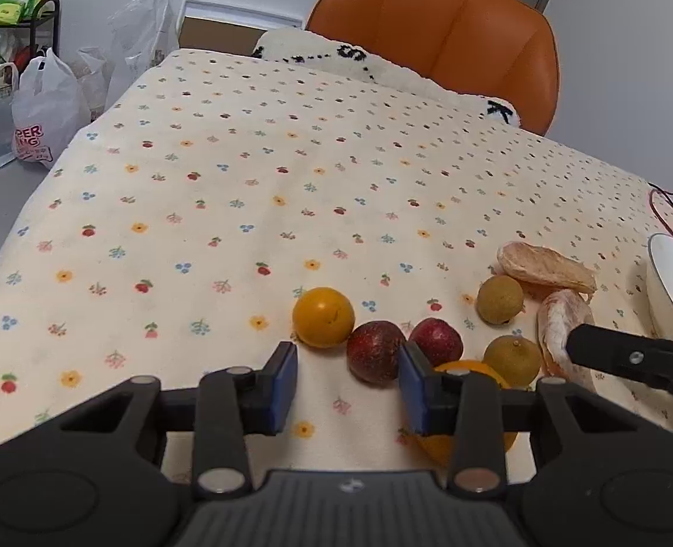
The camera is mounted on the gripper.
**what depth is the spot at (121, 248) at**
18.5 cm

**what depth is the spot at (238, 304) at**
18.5 cm

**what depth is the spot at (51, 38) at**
122.9 cm

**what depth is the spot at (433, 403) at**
10.3 cm

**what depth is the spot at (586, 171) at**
48.1 cm

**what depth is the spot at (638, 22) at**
98.1 cm

